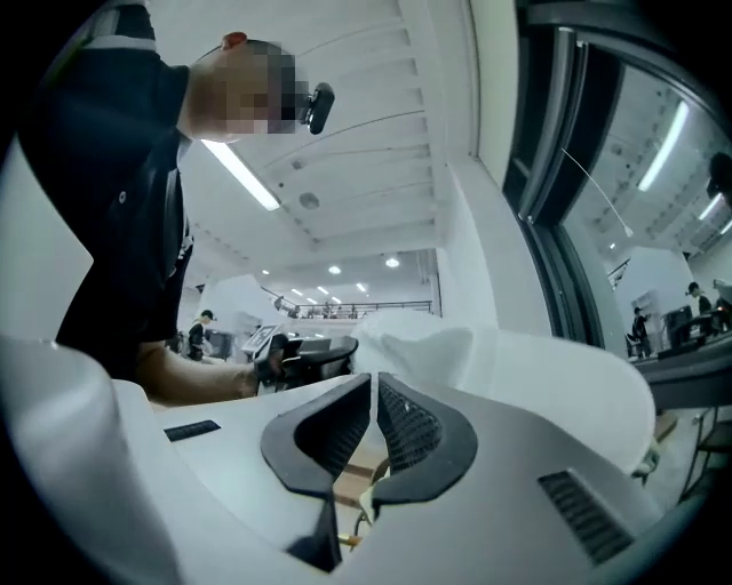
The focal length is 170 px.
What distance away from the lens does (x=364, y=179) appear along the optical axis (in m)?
1.609

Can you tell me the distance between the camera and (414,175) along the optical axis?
151.5 centimetres

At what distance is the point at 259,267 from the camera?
3095mm

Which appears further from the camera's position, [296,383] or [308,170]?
[308,170]

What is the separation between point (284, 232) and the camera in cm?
235.1

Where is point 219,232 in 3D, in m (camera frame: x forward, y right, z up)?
(2.325, -2.612, 1.021)

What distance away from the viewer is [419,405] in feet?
0.219

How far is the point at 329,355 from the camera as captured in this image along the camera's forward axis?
0.203 meters

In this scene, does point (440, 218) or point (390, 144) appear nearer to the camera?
point (390, 144)

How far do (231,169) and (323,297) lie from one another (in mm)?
3486

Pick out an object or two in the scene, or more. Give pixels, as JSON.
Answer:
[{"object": "slipper", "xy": [515, 360]}]

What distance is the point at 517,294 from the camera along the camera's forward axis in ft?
1.919

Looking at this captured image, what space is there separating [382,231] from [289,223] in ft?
4.147

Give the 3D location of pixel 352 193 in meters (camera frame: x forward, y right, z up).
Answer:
(1.779, -0.202, 1.100)

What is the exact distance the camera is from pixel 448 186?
53.20 inches

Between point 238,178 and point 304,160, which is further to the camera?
point 304,160

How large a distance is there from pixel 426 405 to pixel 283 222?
2.457 m

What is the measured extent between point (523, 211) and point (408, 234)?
160.3 cm
